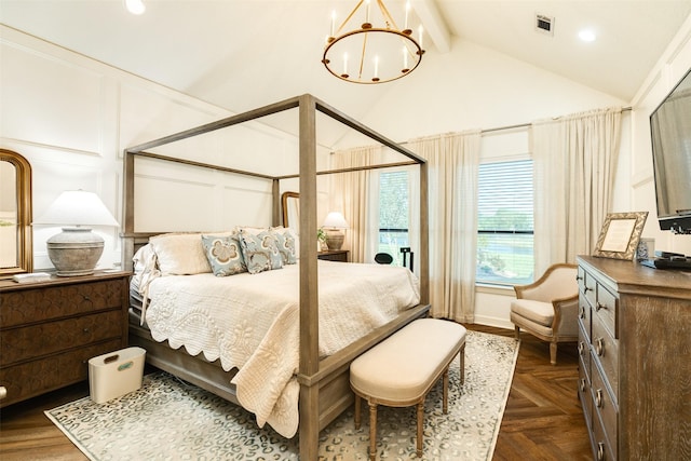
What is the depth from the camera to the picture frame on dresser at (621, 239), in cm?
184.8
